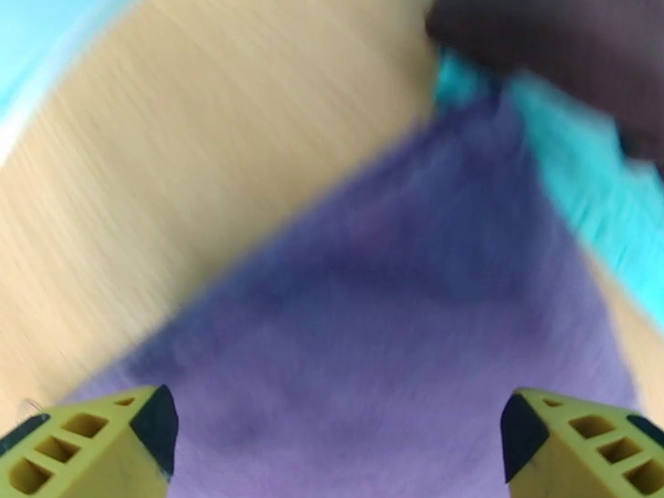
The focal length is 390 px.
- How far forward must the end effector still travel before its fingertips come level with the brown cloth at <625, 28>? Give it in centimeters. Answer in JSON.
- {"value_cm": 2.6}
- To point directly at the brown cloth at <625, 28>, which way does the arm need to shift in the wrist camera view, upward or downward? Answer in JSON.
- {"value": "up"}
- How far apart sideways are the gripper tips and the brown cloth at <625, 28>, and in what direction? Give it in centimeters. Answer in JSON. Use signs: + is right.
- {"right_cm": 7.3}
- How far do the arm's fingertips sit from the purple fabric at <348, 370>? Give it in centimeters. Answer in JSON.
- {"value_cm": 2.8}
